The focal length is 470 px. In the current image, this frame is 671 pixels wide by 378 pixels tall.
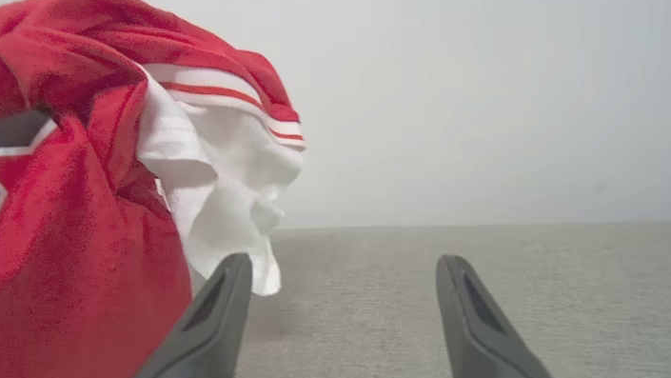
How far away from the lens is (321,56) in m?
0.56

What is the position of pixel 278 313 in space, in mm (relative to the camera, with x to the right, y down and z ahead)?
(-42, 93, 344)

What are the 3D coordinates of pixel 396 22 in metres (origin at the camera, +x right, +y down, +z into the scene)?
(0.068, -0.185, 0.537)

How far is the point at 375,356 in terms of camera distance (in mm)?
283

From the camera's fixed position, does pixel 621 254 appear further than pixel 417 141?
No

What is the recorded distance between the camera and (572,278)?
1.098 ft

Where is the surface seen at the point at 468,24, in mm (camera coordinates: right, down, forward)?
(147, -181, 528)

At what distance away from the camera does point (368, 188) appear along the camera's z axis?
0.60m

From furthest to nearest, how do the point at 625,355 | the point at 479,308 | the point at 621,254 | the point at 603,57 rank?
the point at 603,57, the point at 621,254, the point at 625,355, the point at 479,308

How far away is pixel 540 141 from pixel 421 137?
139 millimetres

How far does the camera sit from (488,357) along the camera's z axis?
7.9 cm

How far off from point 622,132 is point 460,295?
547 mm

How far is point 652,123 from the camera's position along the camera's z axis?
534 mm

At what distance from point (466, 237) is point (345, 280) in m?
0.12

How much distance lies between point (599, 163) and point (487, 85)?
164 mm

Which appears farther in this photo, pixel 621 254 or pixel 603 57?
pixel 603 57

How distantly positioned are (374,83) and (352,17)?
0.248ft

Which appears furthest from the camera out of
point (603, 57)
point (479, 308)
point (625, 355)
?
point (603, 57)

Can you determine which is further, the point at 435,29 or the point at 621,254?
the point at 435,29

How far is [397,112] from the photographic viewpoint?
1.856 ft

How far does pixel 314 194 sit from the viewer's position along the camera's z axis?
24.01 inches

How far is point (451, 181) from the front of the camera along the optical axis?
582 millimetres

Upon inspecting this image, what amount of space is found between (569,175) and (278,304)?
0.40 meters
